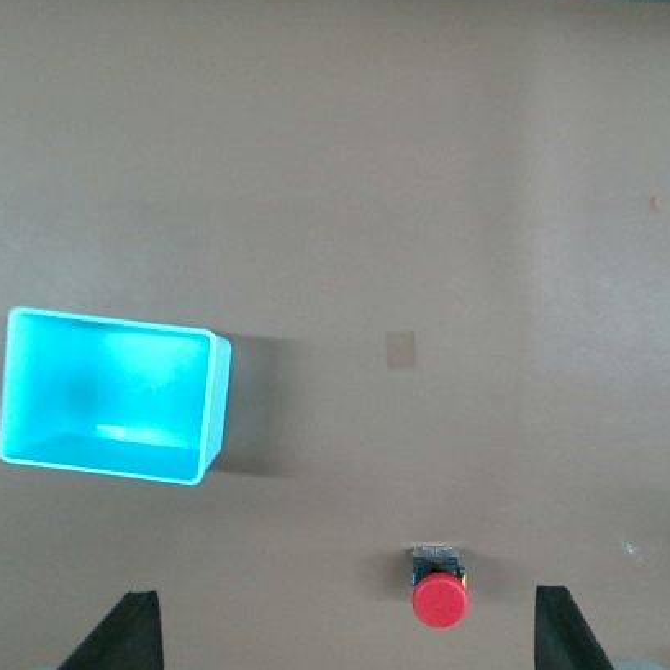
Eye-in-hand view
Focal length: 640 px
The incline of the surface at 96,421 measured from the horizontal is 4 deg.
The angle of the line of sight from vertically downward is 6 deg.
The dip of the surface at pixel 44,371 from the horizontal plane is 82 deg.
